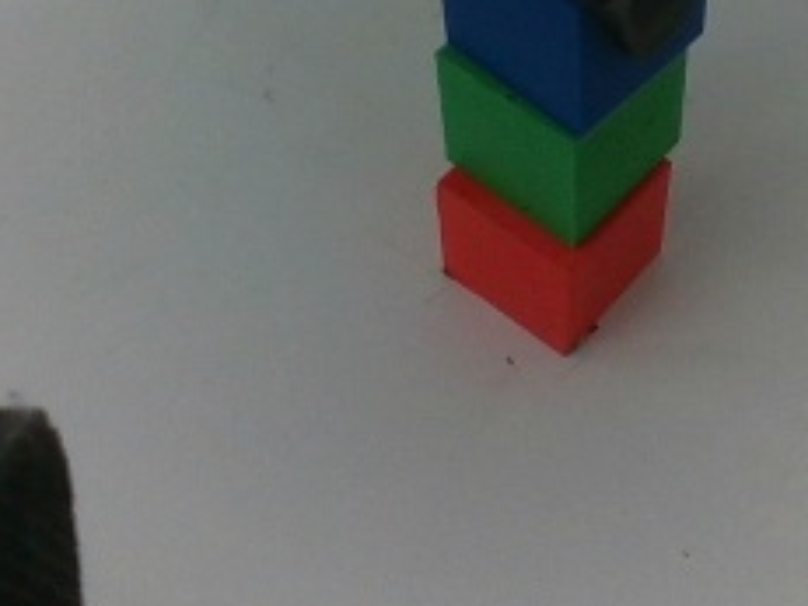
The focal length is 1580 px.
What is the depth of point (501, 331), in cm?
48.3
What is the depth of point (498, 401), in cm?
46.8
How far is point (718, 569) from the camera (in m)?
0.437
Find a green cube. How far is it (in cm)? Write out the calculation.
Position in the image: (561, 176)
Opposite edges: (445, 142), (665, 152)
Span in the image = sqrt((665 - 445)^2 + (152 - 142)^2) = 220 px
Physical span ≈ 6.1 cm
Distance from the camera = focal length * physical span / span in the image = 1580 * 6.1 / 220 = 43.8 cm
